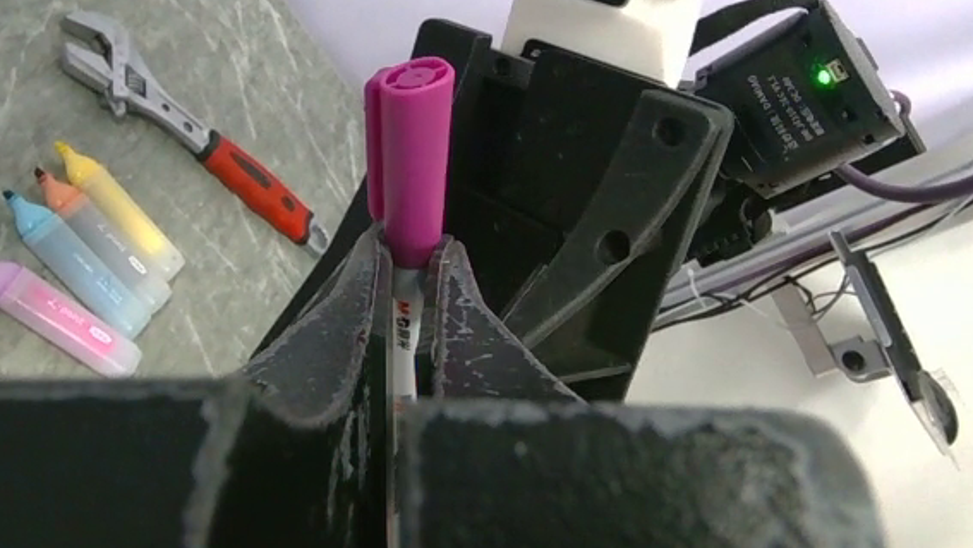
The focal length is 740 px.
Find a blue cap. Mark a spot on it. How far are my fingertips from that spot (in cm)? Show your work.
Where the fingertips would meet: pixel (420, 251), depth: about 14.9 cm
Blue cap: pixel (31, 215), depth: about 39.0 cm
Ahead = object depth - fingertip depth = 39.0 - 14.9 = 24.1 cm
Right of the fingertips: about -21.6 cm
Down from the fingertips: about 1.0 cm
Total distance = sqrt(ahead^2 + right^2 + down^2) = sqrt(24.1^2 + (-21.6)^2 + 1.0^2) = 32.4 cm
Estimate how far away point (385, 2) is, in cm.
79.8
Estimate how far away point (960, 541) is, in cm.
117.1
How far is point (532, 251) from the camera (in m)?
0.22
